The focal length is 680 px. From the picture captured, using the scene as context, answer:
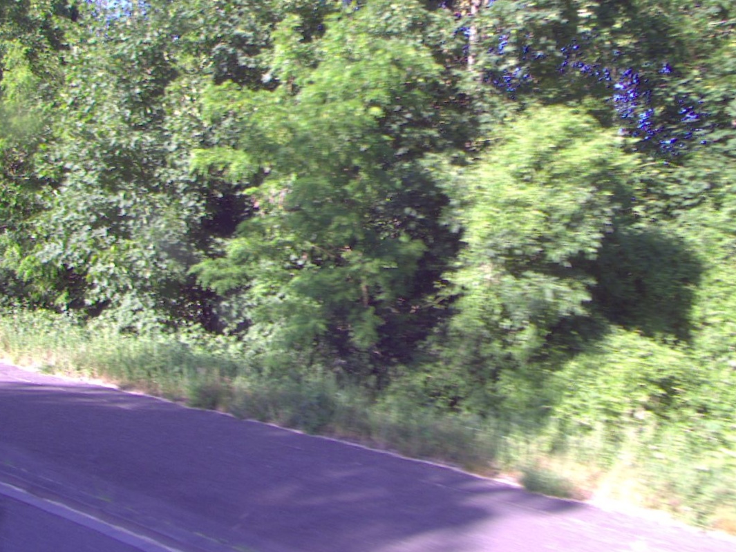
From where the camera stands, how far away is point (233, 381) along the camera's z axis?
907 cm

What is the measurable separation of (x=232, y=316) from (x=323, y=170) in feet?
13.8

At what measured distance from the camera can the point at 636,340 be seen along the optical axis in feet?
29.5

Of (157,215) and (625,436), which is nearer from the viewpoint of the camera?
(625,436)

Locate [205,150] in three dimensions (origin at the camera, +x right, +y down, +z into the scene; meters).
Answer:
(-2.87, -2.12, 11.98)

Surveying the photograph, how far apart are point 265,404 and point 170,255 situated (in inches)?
168

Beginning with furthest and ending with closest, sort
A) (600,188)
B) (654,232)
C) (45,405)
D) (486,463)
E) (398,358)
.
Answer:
(654,232), (398,358), (600,188), (45,405), (486,463)

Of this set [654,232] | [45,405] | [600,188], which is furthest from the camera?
[654,232]

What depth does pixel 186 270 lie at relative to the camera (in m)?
12.5

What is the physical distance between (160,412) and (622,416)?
5296 mm

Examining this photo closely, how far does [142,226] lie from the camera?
463 inches

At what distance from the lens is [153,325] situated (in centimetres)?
1131

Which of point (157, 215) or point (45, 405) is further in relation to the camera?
point (157, 215)

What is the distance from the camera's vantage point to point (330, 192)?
26.0 feet

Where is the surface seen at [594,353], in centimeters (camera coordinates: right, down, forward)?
(267, 89, 830)

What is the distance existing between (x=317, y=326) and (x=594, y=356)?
10.8 feet

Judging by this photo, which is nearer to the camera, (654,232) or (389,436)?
(389,436)

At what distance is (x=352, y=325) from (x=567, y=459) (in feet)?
10.4

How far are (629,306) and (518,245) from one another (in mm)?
3417

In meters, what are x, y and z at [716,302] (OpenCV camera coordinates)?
(4.84, 0.37, 9.98)

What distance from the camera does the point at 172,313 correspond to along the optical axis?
41.1 feet

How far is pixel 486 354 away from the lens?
8345 mm

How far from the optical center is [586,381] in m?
7.75
